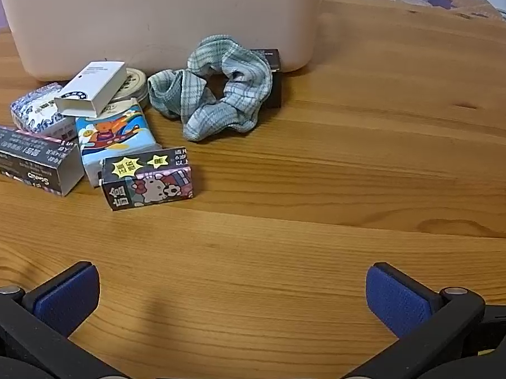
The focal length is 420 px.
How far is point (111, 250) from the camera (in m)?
0.217
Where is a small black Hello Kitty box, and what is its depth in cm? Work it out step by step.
Pixel: (147, 180)
Opposite edges: (101, 186), (191, 171)
Span in the image = √((191 − 101)² + (186 − 171)²) = 91 px
Real span ≈ 5.2 cm
Depth = focal length × real span ÷ span in the image = 420 × 5.2 ÷ 91 = 24.0 cm
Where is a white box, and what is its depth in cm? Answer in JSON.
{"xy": [90, 87], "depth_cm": 27.7}
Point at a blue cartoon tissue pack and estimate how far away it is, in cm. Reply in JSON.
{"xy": [113, 135], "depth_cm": 25.9}
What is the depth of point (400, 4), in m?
0.521
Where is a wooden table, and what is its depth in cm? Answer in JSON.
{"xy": [409, 168], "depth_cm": 26.0}
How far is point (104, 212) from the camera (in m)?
0.238
